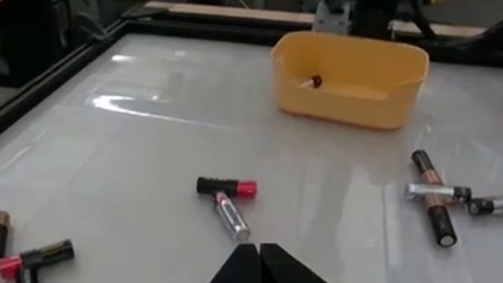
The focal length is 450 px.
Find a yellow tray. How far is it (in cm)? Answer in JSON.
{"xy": [370, 72], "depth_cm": 50.1}
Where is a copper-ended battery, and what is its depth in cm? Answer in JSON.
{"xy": [435, 202], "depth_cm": 34.6}
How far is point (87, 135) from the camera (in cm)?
44.6
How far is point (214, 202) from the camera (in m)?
0.35
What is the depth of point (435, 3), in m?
3.36
